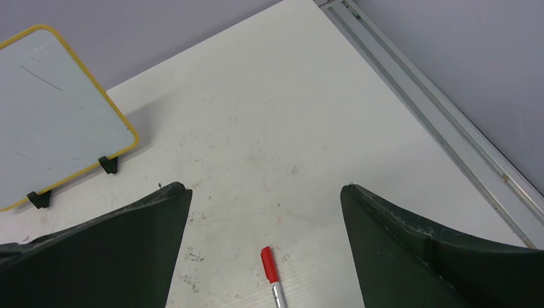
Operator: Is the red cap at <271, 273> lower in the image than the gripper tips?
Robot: Yes.
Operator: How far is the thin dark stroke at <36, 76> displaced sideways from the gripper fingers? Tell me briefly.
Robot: 34 cm left.
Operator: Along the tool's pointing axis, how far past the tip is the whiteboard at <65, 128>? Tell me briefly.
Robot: 23 cm more.
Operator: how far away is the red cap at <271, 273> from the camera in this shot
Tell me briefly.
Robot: 33 cm, roughly.
